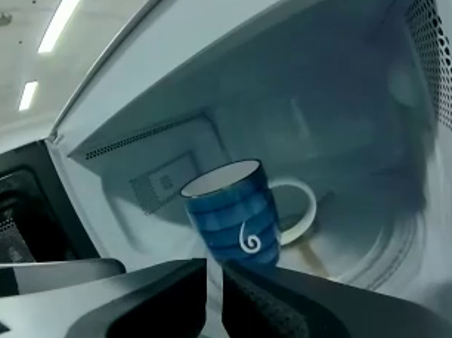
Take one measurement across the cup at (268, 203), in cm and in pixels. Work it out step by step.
Actual size: about 9.3 cm
Edges: (202, 237), (307, 184)
Size in pixels = sqrt((307 - 202)^2 + (237 - 184)^2) = 118 px
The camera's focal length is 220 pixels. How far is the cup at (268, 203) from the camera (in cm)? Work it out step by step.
Distance = focal length * actual size / size in pixels = 220 * 9.3 / 118 = 17.3 cm
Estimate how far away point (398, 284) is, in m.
0.110
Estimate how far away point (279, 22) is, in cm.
7.6
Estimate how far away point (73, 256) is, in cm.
19.9
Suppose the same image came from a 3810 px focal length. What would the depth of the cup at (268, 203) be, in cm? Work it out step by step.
Distance = focal length * actual size / size in pixels = 3810 * 9.3 / 118 = 300.3 cm
